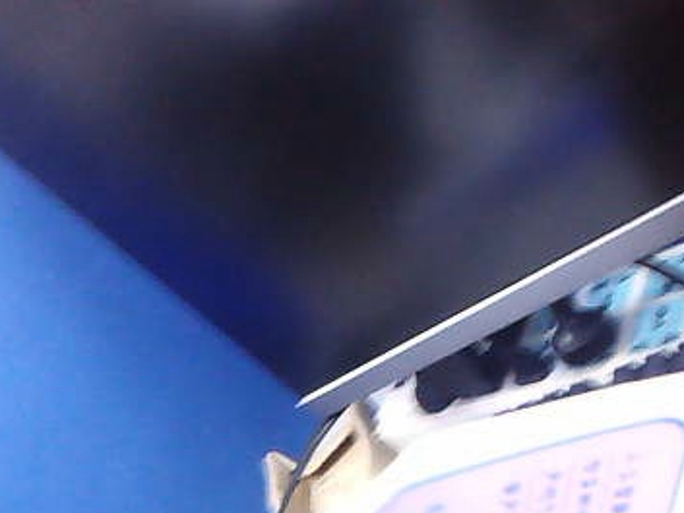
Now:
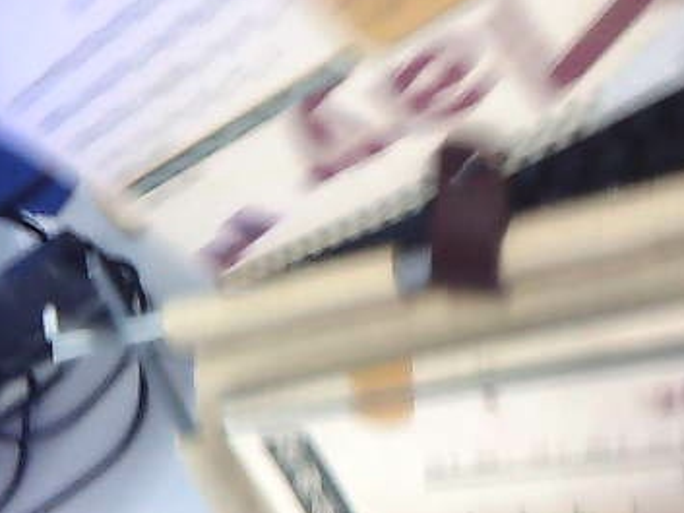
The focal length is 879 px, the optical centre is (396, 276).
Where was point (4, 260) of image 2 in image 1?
out of view
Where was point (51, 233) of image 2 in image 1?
out of view
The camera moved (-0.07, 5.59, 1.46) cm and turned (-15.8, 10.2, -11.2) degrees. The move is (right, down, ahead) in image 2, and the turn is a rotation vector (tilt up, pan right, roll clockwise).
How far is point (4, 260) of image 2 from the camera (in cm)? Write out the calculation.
In image 1: out of view, so can't triangulate
Estimated depth ≈ 53.3 cm
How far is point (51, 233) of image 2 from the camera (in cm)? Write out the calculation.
In image 1: out of view, so can't triangulate
Estimated depth ≈ 53.2 cm
